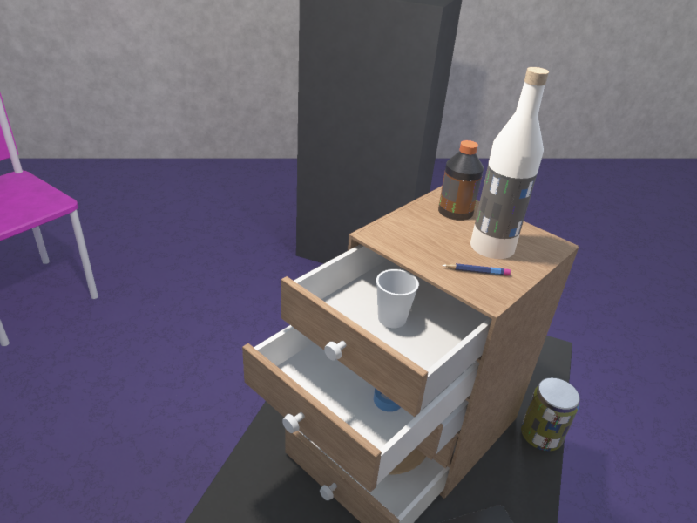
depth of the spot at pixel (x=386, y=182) 2.357 metres
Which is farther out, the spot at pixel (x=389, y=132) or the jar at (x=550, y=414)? the spot at pixel (x=389, y=132)
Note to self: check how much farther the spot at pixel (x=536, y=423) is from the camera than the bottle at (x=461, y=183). 0.167 metres
